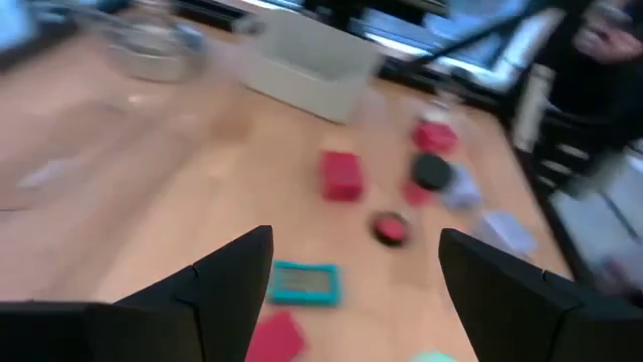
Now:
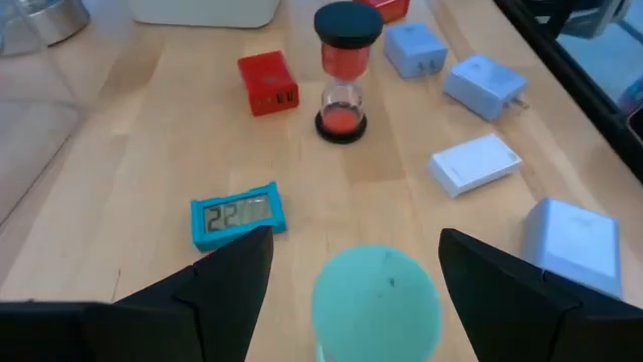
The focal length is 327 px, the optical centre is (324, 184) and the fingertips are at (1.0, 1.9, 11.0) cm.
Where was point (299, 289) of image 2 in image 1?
[336, 361]
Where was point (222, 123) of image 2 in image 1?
[298, 196]
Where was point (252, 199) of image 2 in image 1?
[317, 273]
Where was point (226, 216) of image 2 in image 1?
[296, 281]
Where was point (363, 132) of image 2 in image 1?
[407, 243]
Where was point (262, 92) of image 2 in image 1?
[336, 183]
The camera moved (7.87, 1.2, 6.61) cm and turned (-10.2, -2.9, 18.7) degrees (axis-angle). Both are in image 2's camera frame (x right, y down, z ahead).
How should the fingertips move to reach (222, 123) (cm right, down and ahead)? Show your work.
Same point in image 1: (298, 196)
Lens distortion: small
Corrected for the turn = (298, 196) rotated by (10.2, 2.9, -18.7) degrees = (310, 144)
Disparity in x = 310 - 222 = 88 px
Pixels from centre = 310 - 324 = -14 px
Depth = (focal length * move right - pixels from centre * move ahead) / disparity = (327 * 7.87 - (-14) * 6.61) / 88 = (2573.49 - (-92.54)) / 88 = 2666.03 / 88 = 30.3 cm
Right of the camera = (x - centre x) * depth / focal length = (222 - 324) * 30.3 / 327 = -9.5 cm
Down from the camera = (y - centre y) * depth / focal length = (123 - 184) * 30.3 / 327 = -5.7 cm
Offset = (right, down, depth) - fingertips = (-9.5, -5.7, 30.3) - (1.0, 1.9, 11.0) = (-10.5, -7.6, 19.3) cm
Between the fingers? no
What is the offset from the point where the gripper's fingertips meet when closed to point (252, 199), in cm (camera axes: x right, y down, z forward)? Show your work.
Same point in image 1: (317, 273)
Lens distortion: small
Corrected for the turn = (317, 273) rotated by (10.2, 2.9, -18.7) degrees = (352, 209)
Disparity in x = 352 - 252 = 100 px
Pixels from centre = 352 - 324 = 28 px
Depth = (focal length * move right - pixels from centre * move ahead) / disparity = (327 * 7.87 - 28 * 6.61) / 100 = (2573.49 - 185.08) / 100 = 2388.41 / 100 = 23.9 cm
Right of the camera = (x - centre x) * depth / focal length = (252 - 324) * 23.9 / 327 = -5.3 cm
Down from the camera = (y - centre y) * depth / focal length = (199 - 184) * 23.9 / 327 = 1.1 cm
Offset = (right, down, depth) - fingertips = (-5.3, 1.1, 23.9) - (1.0, 1.9, 11.0) = (-6.3, -0.8, 12.9) cm
Between the fingers? no
